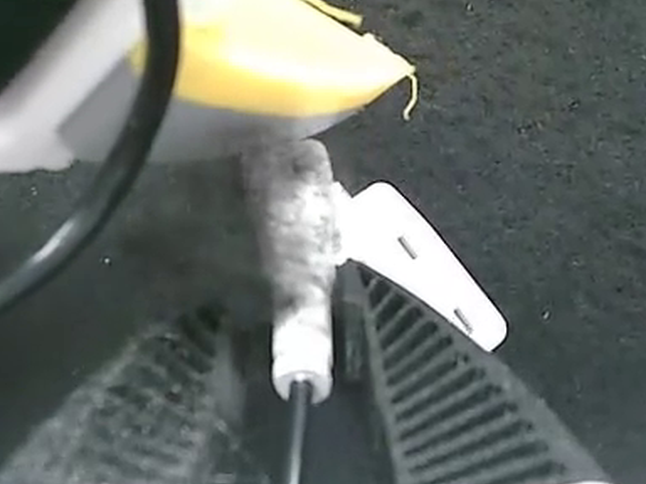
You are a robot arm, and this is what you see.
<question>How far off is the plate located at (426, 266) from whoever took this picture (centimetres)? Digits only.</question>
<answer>18.5</answer>
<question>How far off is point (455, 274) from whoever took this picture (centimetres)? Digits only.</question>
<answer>18.5</answer>
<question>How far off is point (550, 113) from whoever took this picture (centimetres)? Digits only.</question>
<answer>22.1</answer>
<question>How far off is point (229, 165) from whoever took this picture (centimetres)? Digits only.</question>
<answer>20.5</answer>
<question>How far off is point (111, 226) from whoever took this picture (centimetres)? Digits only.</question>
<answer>19.8</answer>
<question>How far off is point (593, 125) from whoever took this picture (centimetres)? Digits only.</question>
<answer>22.2</answer>
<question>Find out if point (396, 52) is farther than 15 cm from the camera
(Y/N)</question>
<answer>Y</answer>
